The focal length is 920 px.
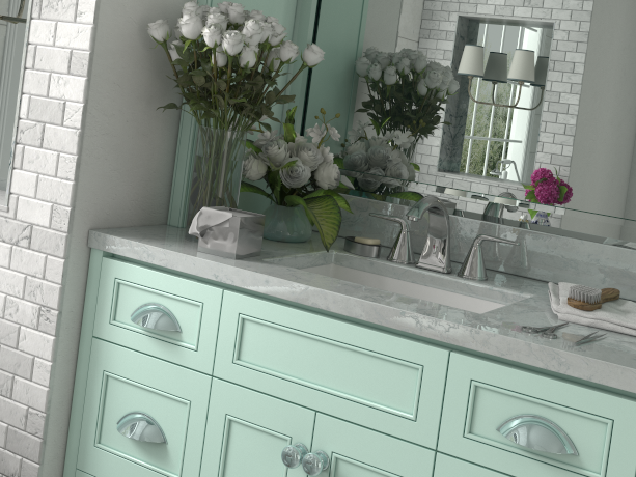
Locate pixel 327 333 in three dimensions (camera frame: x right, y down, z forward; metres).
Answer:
(0.02, 0.21, 2.08)

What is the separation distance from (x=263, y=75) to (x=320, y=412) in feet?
2.98

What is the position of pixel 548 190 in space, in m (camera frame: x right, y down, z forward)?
(0.64, -0.13, 2.52)

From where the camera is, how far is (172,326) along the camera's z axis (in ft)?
7.61

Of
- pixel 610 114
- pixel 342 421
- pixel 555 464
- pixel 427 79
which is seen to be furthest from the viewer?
pixel 427 79

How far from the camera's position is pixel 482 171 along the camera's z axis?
2618 millimetres

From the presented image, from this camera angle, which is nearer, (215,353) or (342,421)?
(342,421)

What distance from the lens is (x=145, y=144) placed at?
8.43 ft

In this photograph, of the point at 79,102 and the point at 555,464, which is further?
the point at 79,102

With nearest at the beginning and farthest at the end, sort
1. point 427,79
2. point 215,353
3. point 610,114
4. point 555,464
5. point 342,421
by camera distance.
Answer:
1. point 555,464
2. point 342,421
3. point 215,353
4. point 610,114
5. point 427,79

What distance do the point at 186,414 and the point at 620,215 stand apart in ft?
4.02

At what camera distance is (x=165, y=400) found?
2.36 m

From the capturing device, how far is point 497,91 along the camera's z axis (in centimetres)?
258

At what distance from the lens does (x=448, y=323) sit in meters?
1.91

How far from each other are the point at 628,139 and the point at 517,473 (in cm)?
99

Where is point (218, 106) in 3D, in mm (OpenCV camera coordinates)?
(-259, -344, 2390)

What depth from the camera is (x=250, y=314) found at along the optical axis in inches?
86.5

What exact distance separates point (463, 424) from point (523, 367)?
171 mm

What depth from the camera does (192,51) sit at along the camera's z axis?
2418 mm

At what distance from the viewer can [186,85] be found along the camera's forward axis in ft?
7.95

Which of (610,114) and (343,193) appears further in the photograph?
(343,193)

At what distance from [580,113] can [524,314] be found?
685 millimetres

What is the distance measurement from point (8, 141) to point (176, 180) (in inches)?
21.2
